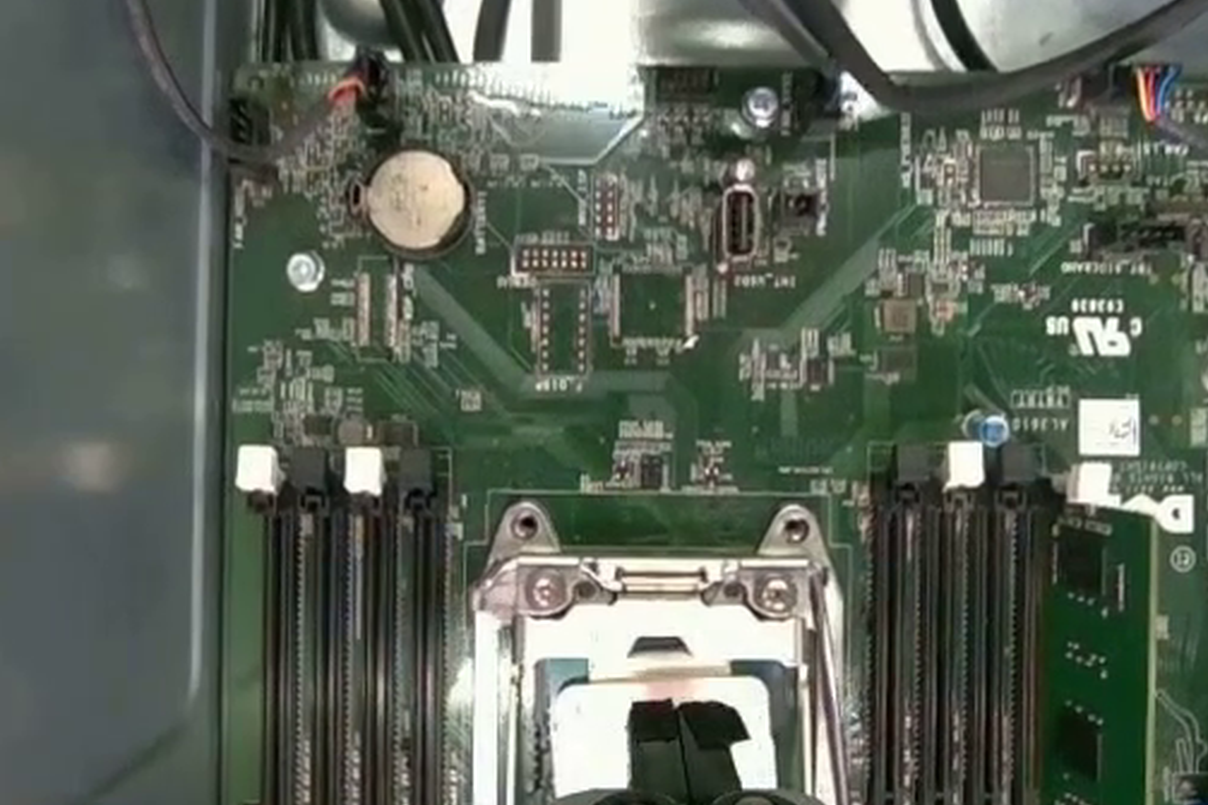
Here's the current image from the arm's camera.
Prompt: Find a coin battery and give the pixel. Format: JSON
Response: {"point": [419, 203]}

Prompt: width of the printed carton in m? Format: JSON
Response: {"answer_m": null}

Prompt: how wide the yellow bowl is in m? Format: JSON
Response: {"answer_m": null}

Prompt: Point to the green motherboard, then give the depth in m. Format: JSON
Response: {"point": [652, 395], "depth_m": 0.199}

